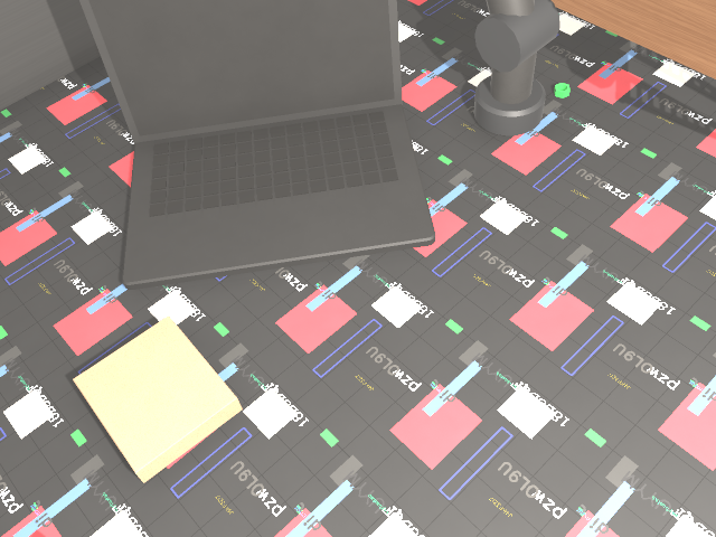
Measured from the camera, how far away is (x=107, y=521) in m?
0.57

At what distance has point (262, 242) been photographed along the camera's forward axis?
714mm

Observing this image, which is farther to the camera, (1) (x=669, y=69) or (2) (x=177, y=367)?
(1) (x=669, y=69)

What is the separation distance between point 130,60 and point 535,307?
1.584 ft

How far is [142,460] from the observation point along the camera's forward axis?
1.873 feet

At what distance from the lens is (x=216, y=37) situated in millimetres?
742

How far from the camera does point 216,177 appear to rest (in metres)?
0.78

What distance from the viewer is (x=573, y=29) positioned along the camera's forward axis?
0.91 metres

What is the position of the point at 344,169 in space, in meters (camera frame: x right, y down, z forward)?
(-0.015, -0.106, 0.768)

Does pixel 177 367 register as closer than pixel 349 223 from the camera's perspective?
Yes

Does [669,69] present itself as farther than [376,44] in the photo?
Yes

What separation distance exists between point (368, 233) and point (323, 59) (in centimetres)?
20.6

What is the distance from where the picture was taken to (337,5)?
2.404 feet

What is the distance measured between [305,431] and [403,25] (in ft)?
1.90

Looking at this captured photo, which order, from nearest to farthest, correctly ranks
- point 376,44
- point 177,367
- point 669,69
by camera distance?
point 177,367
point 376,44
point 669,69

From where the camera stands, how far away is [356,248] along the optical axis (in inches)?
27.56

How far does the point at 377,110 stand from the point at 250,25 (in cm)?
17.3

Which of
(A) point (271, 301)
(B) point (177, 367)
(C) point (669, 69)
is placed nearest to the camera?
(B) point (177, 367)

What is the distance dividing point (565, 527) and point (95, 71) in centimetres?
77.8

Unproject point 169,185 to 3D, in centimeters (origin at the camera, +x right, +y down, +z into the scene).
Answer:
(-20.3, -9.0, 77.3)

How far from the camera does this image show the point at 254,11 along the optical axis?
0.73 meters

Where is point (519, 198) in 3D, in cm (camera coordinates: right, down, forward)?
(16.7, -7.2, 73.9)

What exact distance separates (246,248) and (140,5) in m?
0.26
